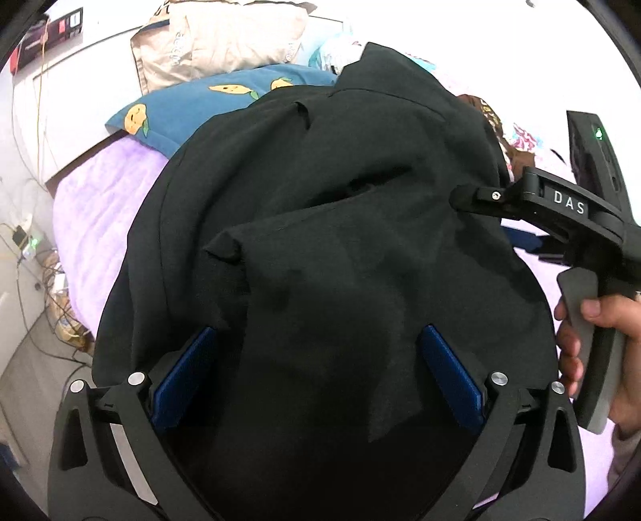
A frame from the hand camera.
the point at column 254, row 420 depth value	8 centimeters.
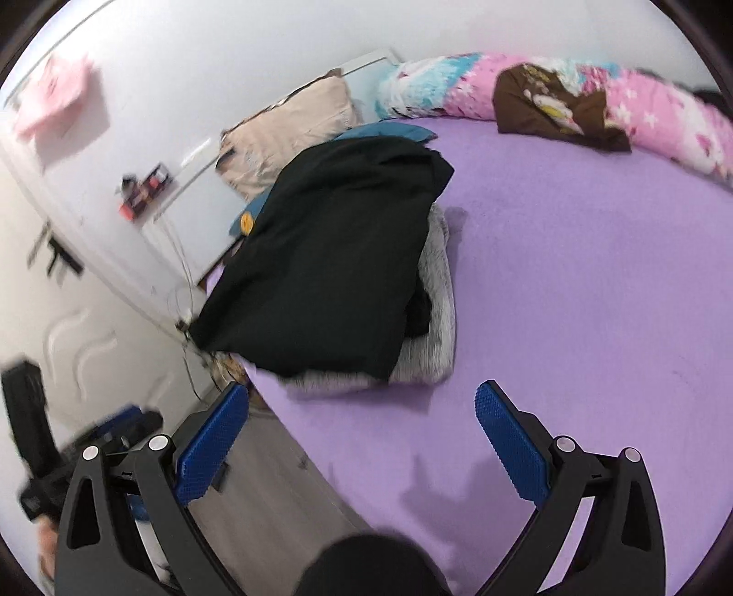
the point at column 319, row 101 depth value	96 centimeters.
